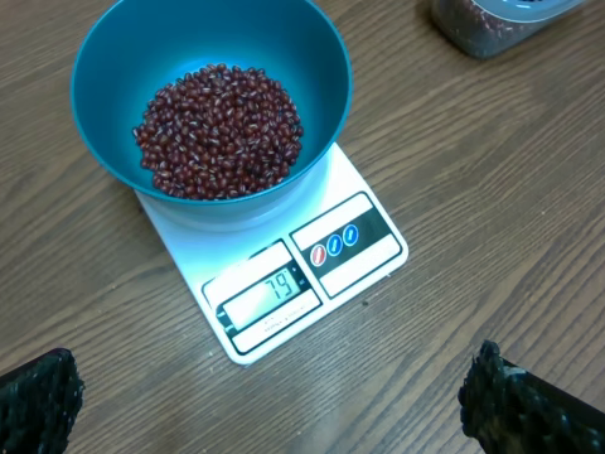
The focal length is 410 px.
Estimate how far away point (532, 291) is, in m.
0.31
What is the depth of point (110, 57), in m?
0.27
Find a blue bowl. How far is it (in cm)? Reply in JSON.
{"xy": [154, 39], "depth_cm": 28.9}
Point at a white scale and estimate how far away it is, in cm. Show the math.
Pixel: (274, 269)
Edge pixels: (187, 281), (362, 178)
Size in pixels = √((362 − 187)² + (281 − 178)²) = 203 px
Real size ≈ 15.1 cm
Distance = focal length × real size / size in pixels = 410 × 15.1 / 203 = 30.5 cm
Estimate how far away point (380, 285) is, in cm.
30.9
